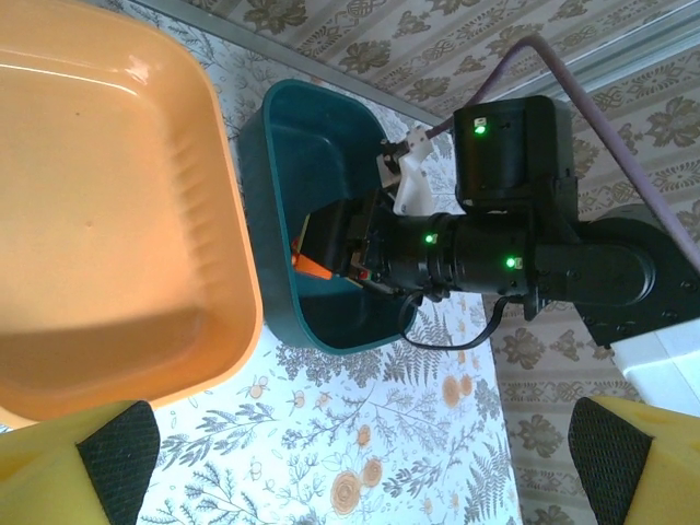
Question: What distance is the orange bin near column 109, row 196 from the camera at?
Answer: around 30.1 cm

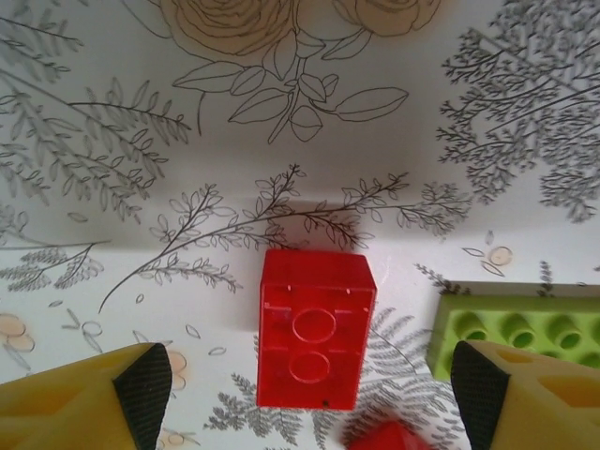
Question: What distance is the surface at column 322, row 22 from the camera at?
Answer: around 9.4 cm

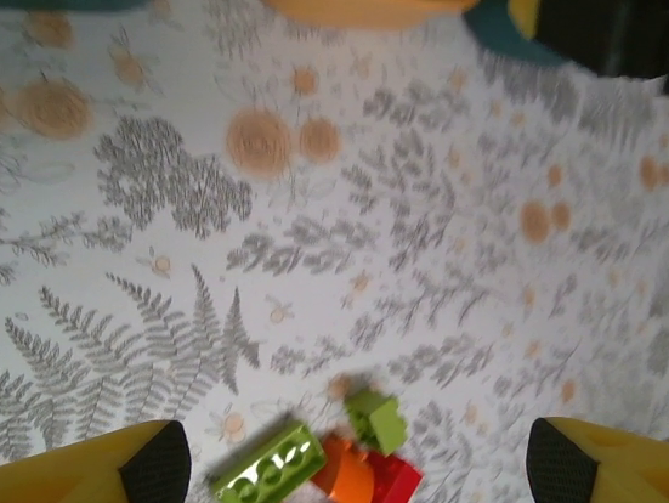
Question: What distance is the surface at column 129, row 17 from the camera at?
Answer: around 25.6 cm

